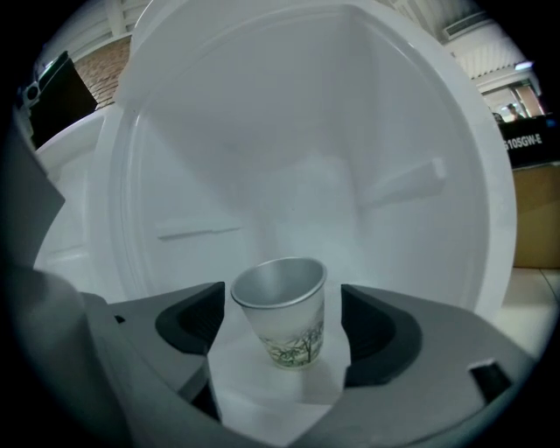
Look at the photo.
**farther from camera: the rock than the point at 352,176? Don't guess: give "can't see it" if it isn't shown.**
can't see it

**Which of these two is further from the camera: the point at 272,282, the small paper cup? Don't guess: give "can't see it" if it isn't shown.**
the point at 272,282

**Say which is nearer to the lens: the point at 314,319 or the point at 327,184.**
the point at 314,319

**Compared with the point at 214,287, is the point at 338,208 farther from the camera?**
yes

